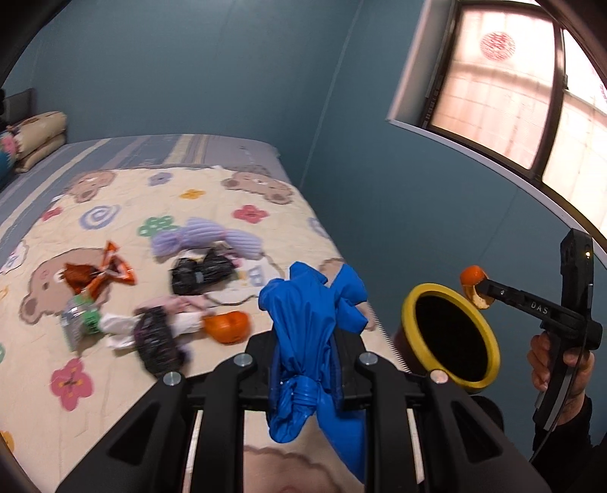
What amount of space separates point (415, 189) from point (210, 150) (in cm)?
100.0

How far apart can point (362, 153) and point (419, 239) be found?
1.901ft

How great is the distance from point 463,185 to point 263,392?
2.480ft

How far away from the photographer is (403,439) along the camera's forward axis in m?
0.041

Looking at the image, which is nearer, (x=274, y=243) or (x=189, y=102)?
(x=274, y=243)

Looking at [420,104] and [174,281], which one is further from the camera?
[420,104]

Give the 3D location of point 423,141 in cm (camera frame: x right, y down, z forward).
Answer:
(44.3, -42.9, 70.2)

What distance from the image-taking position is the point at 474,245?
0.536 m

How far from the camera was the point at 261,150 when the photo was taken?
49.59 inches

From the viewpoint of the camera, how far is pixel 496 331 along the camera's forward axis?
43.9cm

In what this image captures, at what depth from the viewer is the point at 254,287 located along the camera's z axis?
38.8cm

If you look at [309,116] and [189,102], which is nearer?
[189,102]

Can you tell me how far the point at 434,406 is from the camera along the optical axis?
2.03 inches

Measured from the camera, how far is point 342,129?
4.113 ft

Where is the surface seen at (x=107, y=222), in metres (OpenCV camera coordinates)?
(-0.460, -0.084, 0.399)

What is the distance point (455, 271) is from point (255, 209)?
0.606 m

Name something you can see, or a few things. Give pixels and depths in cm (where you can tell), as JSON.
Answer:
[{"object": "silver-green wrapper", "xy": [78, 319]}, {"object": "soft cream quilt", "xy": [125, 205], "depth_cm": 46.0}, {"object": "round orange", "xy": [228, 326], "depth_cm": 29.3}, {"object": "bed", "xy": [243, 150], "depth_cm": 117.9}, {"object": "shiny black bag", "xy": [199, 273], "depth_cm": 35.0}, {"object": "torn orange foil wrapper", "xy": [99, 273]}]

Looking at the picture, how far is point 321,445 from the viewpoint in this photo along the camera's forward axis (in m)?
0.205
